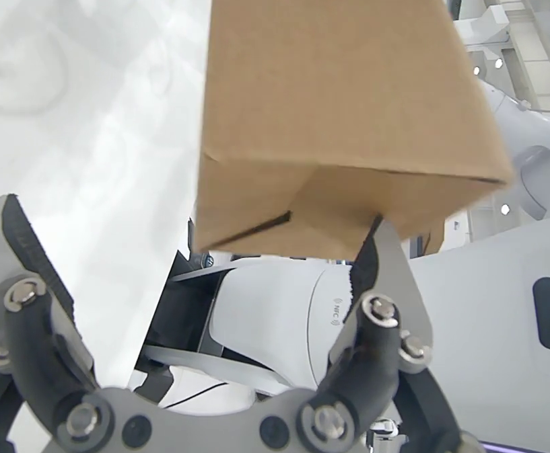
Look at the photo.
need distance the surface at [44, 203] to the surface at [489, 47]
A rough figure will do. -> About 605cm.
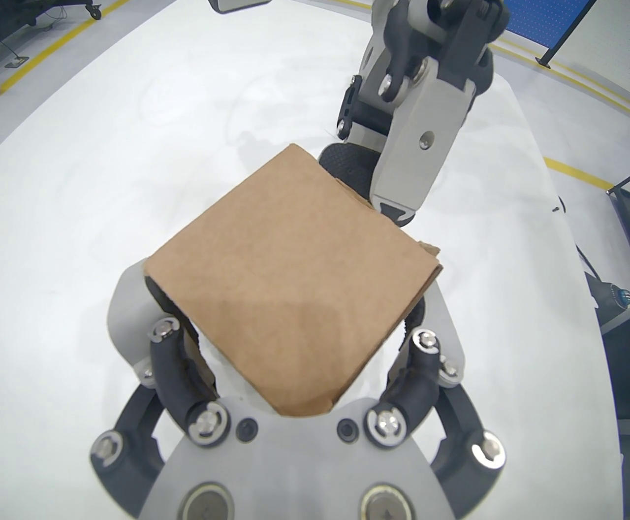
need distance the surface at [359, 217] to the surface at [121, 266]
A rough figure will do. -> About 16cm.
